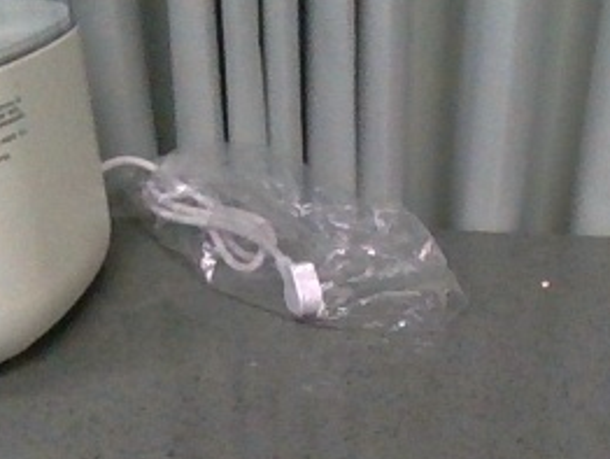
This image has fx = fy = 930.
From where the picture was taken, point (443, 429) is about 464 mm away.
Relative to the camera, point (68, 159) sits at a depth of 526 mm.
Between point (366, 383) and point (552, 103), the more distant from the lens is point (552, 103).
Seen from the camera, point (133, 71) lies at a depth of 688 mm.
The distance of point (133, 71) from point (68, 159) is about 178 mm.
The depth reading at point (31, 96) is 484 mm.
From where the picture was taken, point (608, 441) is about 453 mm away.
